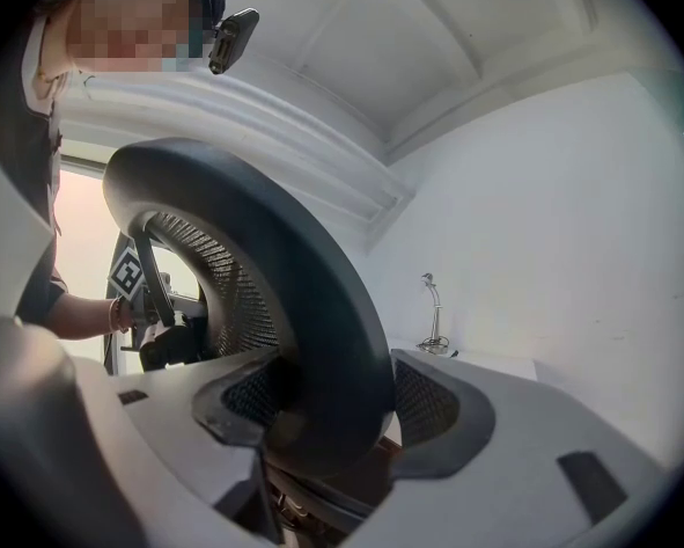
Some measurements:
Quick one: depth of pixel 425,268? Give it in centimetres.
Around 113.3 centimetres.
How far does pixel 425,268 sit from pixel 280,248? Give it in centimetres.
Around 121.6 centimetres.
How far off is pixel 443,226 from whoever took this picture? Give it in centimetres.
Around 106.1 centimetres.
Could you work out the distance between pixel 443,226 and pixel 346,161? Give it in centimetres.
Around 79.3 centimetres.
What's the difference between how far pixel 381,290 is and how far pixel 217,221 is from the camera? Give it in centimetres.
Around 135.0 centimetres.
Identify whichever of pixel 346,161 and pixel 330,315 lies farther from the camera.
Pixel 346,161.
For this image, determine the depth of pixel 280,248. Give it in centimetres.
Around 7.6 centimetres.
